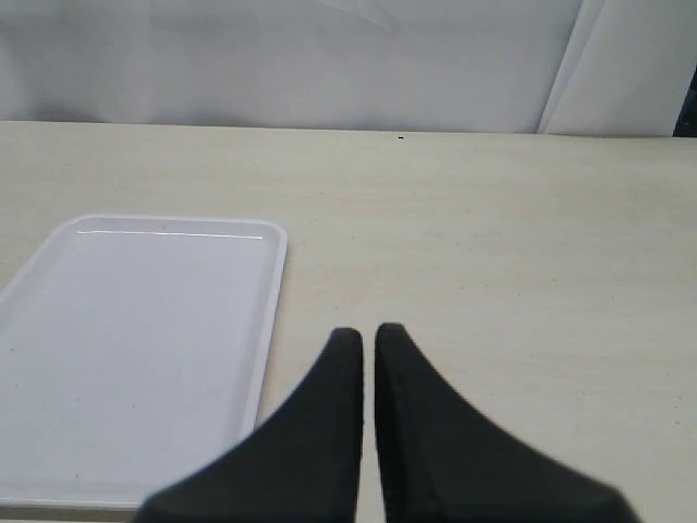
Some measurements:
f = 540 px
farther target (the spot at pixel (417, 436), the spot at pixel (246, 294)) - the spot at pixel (246, 294)
sensor-to-spot at pixel (660, 478) distance - 29 centimeters
nearest pick (the spot at pixel (208, 423), the spot at pixel (502, 138)) - the spot at pixel (208, 423)
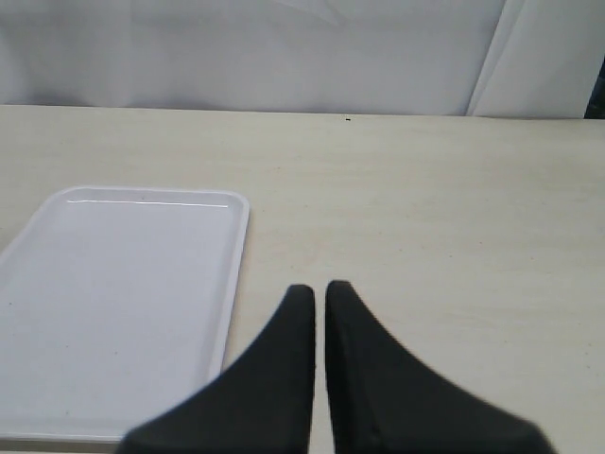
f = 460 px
farther target (the spot at pixel (84, 420), the spot at pixel (359, 71)) - the spot at pixel (359, 71)
sensor-to-spot at pixel (22, 189) distance - 48 centimeters
nearest pick (the spot at pixel (391, 297), the spot at pixel (140, 359)) - the spot at pixel (140, 359)
